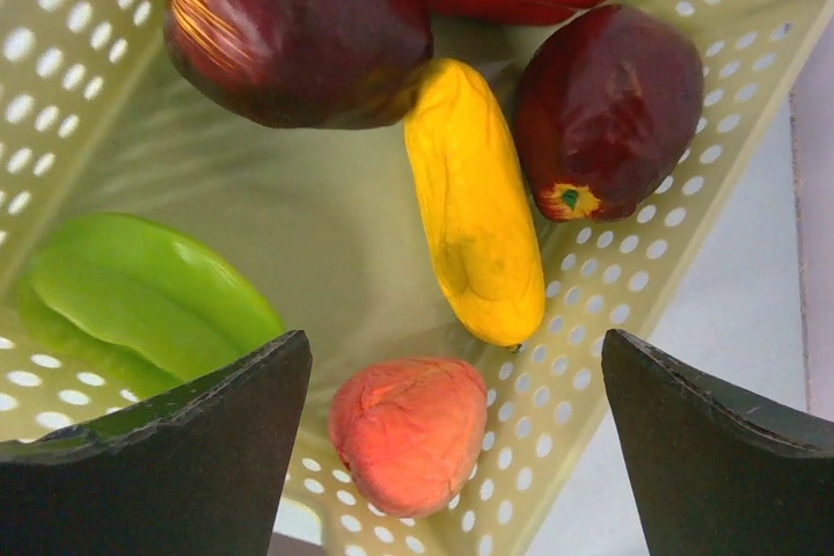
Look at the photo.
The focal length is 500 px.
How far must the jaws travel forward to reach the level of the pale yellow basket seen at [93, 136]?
Approximately 2.8 inches.
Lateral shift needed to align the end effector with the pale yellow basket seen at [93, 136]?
Estimate: 5.2 inches left.
